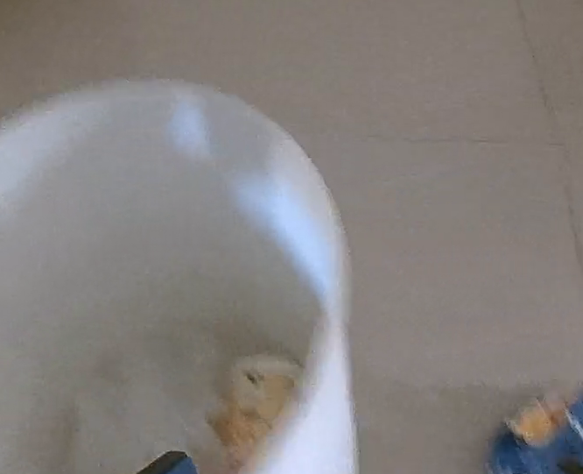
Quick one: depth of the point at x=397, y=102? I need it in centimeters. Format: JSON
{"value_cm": 60.2}

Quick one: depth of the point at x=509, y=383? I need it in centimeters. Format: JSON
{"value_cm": 41.8}

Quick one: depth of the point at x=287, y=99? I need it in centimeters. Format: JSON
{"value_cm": 62.7}

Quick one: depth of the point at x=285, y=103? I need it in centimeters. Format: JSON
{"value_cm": 62.5}

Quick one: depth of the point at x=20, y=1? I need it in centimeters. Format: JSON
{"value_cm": 89.6}

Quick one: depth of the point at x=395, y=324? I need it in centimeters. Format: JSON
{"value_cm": 46.3}

